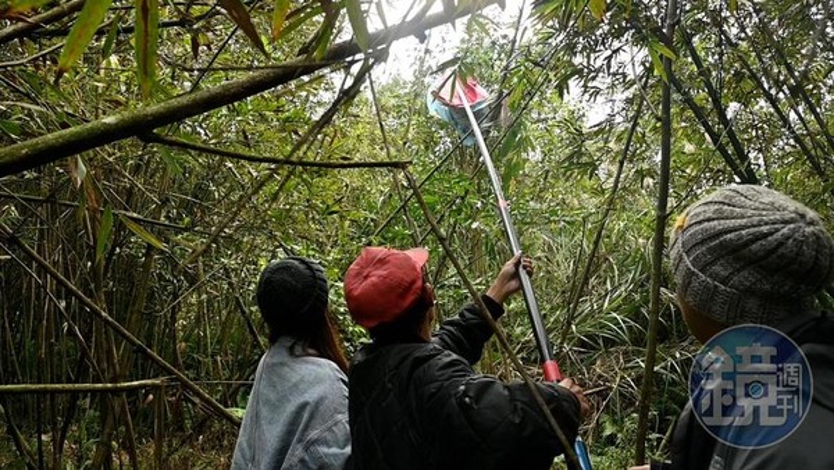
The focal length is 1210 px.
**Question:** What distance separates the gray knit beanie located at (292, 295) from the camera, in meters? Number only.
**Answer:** 3.274

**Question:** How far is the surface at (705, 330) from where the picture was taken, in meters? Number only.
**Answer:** 2.235

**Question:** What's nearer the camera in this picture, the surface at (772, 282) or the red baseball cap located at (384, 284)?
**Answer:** surface at (772, 282)

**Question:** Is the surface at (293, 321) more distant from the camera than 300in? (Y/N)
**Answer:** N.

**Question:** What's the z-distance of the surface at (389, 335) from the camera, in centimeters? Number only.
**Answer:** 291.8

